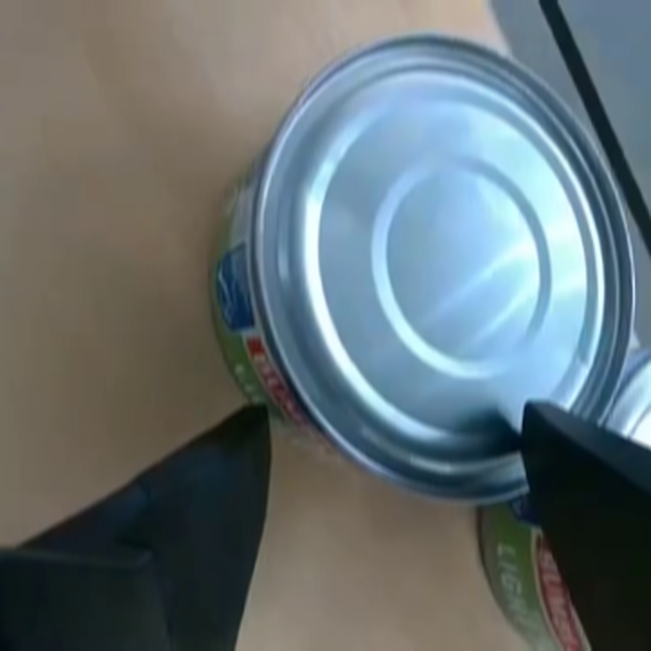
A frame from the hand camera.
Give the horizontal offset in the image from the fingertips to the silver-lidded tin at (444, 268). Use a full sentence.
The left/right displacement of the silver-lidded tin at (444, 268) relative to the tool tip is 0.3 inches to the right.
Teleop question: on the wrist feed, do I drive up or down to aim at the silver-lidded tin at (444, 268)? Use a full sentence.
To face the silver-lidded tin at (444, 268) head-on, the arm should shift in its camera frame up.
